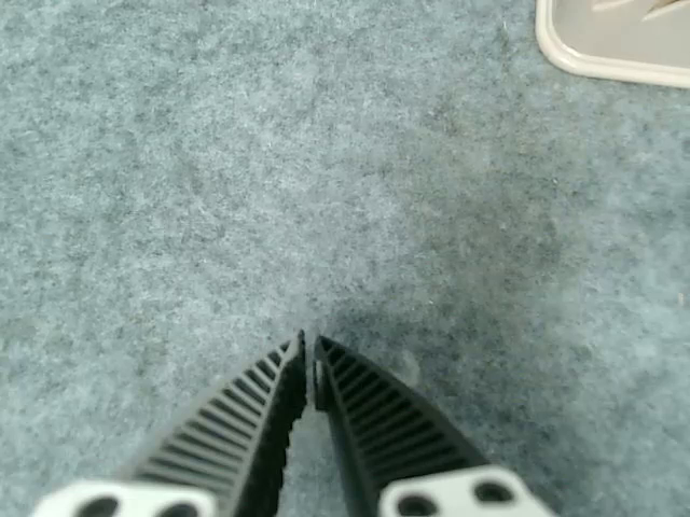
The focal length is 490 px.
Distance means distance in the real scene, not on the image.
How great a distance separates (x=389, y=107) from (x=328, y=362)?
0.351 feet

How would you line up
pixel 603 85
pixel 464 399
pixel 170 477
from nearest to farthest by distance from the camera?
pixel 170 477 < pixel 464 399 < pixel 603 85

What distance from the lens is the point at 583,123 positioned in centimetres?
18.1

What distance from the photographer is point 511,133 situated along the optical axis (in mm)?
179

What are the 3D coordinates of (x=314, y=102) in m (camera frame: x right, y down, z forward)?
(-0.011, -0.059, 0.182)

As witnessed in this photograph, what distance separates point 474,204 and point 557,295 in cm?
4.1

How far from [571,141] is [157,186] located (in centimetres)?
15.0

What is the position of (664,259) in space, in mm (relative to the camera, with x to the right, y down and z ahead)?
(109, 0, 165)

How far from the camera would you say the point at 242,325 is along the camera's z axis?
0.157 metres

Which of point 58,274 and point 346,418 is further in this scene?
point 58,274

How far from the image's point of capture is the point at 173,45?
7.45 inches

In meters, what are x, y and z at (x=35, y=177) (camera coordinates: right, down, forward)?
(-0.109, -0.029, 0.172)

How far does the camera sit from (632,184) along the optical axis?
173 mm

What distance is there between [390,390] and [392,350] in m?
0.053

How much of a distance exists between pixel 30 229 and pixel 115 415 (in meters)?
0.071

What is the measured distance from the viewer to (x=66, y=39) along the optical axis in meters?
0.190

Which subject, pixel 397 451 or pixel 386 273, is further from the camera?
pixel 386 273

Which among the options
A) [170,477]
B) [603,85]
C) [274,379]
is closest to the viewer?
[170,477]

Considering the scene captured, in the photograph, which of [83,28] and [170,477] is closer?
[170,477]

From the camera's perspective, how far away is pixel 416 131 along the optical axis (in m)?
0.179

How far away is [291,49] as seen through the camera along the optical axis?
0.189m

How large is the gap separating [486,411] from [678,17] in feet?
0.468

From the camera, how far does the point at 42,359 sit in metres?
0.153
